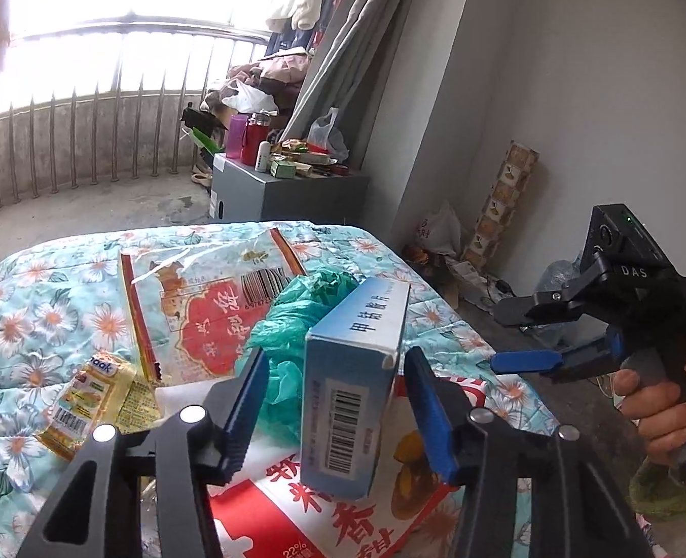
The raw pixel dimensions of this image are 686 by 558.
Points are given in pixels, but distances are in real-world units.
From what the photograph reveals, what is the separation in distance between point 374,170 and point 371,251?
1013mm

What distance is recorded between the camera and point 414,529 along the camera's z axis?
6.74 inches

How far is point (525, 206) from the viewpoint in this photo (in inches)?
57.68

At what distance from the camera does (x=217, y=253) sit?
0.672 feet

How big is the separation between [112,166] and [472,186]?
227.4cm

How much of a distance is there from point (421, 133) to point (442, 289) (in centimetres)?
71.6

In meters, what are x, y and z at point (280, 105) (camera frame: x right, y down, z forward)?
(-0.308, -0.875, 1.385)

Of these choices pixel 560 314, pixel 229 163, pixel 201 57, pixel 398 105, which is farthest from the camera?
pixel 201 57

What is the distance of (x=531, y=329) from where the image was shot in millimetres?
1346

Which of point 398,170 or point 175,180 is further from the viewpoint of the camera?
point 175,180

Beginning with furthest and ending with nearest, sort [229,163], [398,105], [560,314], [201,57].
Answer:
[201,57] > [398,105] > [229,163] > [560,314]

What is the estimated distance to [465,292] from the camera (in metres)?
1.435

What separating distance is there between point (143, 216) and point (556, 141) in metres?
2.179

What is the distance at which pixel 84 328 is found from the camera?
0.219m

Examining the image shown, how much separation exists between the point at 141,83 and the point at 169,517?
2.202 m

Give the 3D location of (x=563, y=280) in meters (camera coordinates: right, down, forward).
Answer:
(1.035, 0.008, 1.205)

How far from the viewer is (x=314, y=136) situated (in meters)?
1.215

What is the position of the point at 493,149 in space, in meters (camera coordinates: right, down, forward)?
(0.853, -0.723, 1.508)

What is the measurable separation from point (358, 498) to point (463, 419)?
66 millimetres

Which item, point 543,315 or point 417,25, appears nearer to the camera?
point 543,315

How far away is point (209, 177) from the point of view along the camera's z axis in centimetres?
178.5

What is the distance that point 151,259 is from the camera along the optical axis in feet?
1.092
